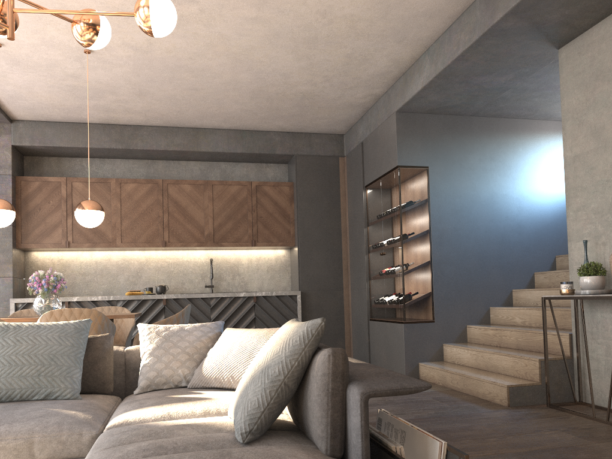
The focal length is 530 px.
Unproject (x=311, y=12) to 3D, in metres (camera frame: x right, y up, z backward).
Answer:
(0.05, 1.66, -4.26)

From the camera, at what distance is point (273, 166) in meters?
7.52

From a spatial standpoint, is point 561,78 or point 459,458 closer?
point 459,458

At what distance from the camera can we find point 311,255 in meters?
6.95

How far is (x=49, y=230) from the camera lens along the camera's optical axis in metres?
6.41

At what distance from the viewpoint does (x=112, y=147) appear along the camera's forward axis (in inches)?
259

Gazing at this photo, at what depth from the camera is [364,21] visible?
14.5 ft

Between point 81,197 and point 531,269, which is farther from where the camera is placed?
point 81,197

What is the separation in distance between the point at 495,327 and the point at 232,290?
3.55m

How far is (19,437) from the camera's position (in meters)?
2.11

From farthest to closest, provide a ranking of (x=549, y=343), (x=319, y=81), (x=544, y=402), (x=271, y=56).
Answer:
(x=319, y=81)
(x=271, y=56)
(x=549, y=343)
(x=544, y=402)

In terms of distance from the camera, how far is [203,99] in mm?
5933

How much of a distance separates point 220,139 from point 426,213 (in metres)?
2.88

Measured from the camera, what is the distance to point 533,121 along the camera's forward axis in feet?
19.6

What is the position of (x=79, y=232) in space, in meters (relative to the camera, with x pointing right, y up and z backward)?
(-2.76, -0.04, -6.48)

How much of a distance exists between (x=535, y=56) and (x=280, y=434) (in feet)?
12.8

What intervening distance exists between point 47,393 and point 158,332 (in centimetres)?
66

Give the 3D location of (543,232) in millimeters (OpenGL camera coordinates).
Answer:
(2615, -39, -5836)

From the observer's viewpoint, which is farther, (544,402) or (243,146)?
(243,146)

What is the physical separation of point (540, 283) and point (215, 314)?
12.4 feet

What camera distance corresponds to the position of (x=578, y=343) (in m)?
3.91

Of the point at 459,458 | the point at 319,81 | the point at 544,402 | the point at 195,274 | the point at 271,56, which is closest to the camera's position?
the point at 459,458

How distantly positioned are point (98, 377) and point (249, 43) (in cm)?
310
